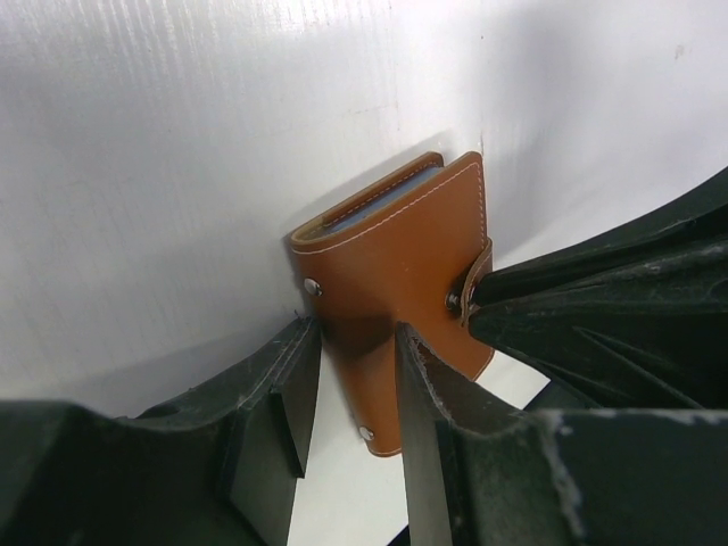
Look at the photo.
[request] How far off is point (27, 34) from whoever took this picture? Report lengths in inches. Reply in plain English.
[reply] From where the picture was taken, point (27, 34) is about 3.3 in away.
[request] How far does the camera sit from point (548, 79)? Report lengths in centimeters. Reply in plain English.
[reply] Seen from the camera, point (548, 79) lies at a depth of 20.5 cm.
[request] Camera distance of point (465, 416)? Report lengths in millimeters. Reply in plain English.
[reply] The camera is separated from point (465, 416) by 73 mm.
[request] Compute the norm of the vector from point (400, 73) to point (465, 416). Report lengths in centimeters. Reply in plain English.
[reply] The distance from point (400, 73) to point (465, 416) is 11.5 cm.
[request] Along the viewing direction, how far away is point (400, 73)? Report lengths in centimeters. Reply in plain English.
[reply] In this image, the depth of point (400, 73) is roughly 14.5 cm.
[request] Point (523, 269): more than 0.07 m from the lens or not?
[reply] yes
